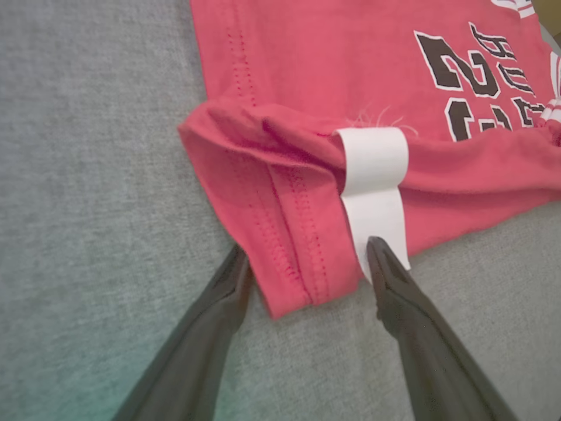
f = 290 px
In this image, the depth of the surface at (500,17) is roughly 0.272 meters.
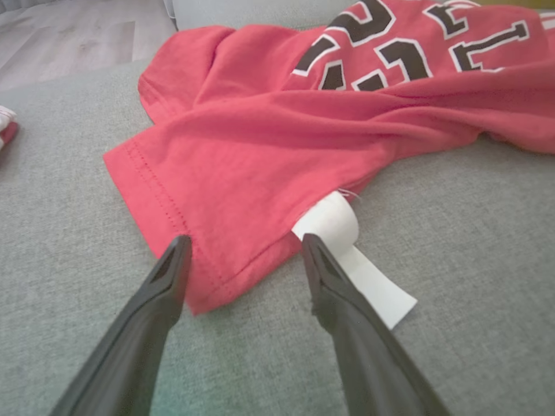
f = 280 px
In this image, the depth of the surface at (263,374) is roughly 0.101 meters.
